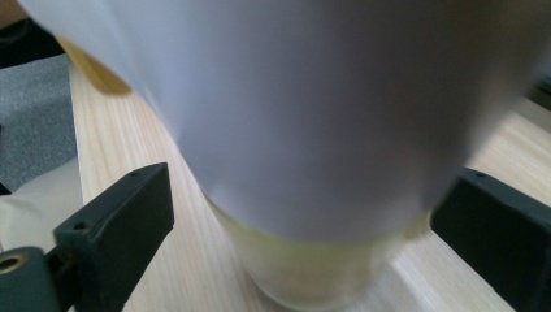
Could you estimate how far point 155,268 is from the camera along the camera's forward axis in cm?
9.0

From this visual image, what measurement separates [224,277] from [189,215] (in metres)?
0.026

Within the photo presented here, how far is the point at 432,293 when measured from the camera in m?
0.081

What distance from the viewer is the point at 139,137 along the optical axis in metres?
0.125

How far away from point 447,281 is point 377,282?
20 mm

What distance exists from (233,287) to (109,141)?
0.283 feet

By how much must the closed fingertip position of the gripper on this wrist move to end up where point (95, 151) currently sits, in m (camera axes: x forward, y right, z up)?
(0.009, -0.087, 0.008)

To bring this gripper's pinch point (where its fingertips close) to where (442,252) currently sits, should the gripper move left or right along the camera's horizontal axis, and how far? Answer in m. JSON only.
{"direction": "right", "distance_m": 0.043}

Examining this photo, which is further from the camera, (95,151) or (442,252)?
(95,151)

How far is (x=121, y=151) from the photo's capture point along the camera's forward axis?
121 millimetres

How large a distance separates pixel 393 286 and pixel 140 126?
0.119 meters

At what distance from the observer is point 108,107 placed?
5.48 inches

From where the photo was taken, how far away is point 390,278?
0.274 feet

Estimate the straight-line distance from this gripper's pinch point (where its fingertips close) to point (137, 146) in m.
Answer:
0.070

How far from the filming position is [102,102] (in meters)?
0.142

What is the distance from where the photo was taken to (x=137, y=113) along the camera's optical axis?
0.135 m

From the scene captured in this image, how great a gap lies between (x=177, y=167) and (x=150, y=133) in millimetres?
29

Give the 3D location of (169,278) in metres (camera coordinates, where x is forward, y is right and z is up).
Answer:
(0.088, -0.033, -0.038)

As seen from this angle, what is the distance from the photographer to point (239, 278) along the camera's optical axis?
8.6 centimetres

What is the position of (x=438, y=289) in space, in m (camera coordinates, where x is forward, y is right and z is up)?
(0.081, 0.047, -0.039)

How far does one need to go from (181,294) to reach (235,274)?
0.67 inches

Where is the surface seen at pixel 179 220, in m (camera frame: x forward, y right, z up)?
(0.100, -0.034, -0.023)
